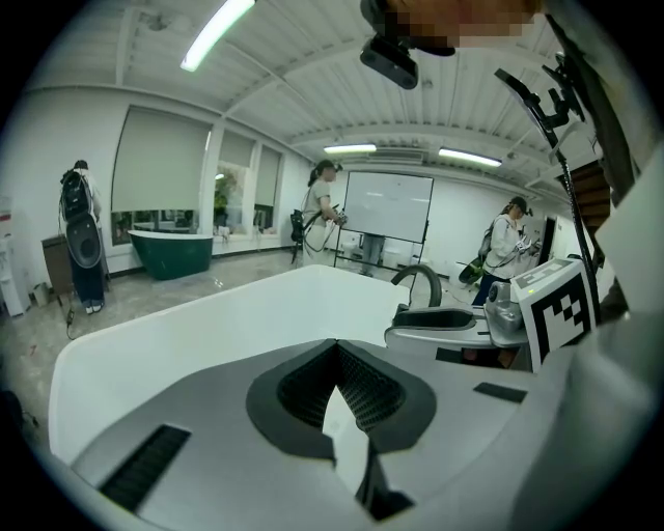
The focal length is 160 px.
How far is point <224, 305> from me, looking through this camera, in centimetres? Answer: That's 56.4 centimetres.
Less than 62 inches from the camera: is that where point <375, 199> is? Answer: No
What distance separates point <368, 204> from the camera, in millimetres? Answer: That's 2105 millimetres.
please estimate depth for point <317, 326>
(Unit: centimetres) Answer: About 110.5 centimetres.
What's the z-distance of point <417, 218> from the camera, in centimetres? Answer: It's about 187.1 centimetres away.
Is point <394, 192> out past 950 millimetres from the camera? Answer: Yes
